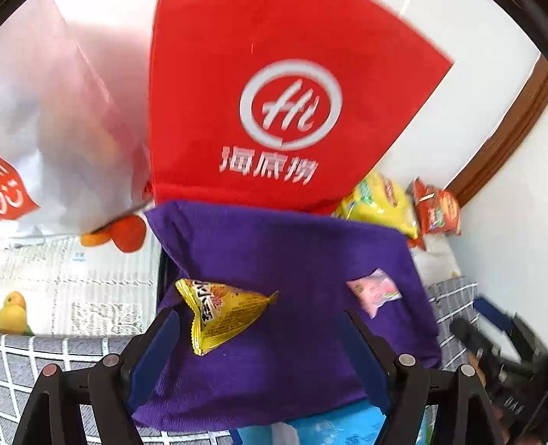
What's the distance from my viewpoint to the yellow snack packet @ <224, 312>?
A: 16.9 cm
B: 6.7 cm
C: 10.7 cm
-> A: 16.9 cm
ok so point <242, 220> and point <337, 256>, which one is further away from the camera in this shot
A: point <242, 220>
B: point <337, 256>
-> B: point <337, 256>
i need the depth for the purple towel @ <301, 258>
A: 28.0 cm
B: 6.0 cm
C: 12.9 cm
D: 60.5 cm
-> A: 28.0 cm
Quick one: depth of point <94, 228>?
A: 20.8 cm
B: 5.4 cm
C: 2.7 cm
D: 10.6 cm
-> A: 20.8 cm
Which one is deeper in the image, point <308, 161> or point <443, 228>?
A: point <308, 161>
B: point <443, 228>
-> B: point <443, 228>
